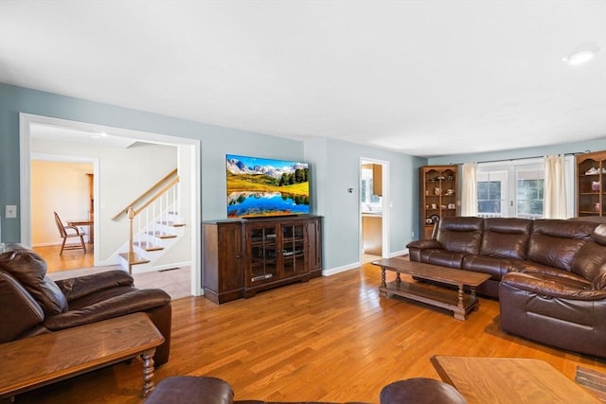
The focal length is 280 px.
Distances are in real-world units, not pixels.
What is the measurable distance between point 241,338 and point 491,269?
3018 mm

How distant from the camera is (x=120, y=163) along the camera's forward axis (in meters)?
5.84

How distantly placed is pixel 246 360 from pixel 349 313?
1.33 meters

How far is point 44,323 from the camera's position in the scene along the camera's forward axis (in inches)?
65.9

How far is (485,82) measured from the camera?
2.51m

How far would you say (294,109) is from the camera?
3213 millimetres

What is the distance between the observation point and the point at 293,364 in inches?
85.5

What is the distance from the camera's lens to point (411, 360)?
223cm

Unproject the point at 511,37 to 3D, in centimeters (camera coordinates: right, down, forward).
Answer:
(132, -104, 179)

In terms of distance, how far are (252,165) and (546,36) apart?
3.24 meters

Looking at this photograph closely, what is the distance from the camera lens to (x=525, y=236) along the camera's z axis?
3824 mm

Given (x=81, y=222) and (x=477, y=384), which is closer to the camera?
(x=477, y=384)

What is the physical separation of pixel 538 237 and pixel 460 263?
3.39ft

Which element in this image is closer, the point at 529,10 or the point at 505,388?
the point at 505,388

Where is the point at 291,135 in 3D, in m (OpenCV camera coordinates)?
(-0.19, -1.07, 4.57)

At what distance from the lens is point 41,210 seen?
7.17 metres

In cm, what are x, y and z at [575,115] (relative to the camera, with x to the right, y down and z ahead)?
(340, -108, 354)

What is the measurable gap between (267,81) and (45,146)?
16.8 feet

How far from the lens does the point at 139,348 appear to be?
59.8 inches

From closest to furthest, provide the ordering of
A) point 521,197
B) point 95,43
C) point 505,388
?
point 505,388
point 95,43
point 521,197

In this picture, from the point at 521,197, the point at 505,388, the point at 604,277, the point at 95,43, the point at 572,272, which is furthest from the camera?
the point at 521,197

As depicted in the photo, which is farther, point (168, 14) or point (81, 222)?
point (81, 222)

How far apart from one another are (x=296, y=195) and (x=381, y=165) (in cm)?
272
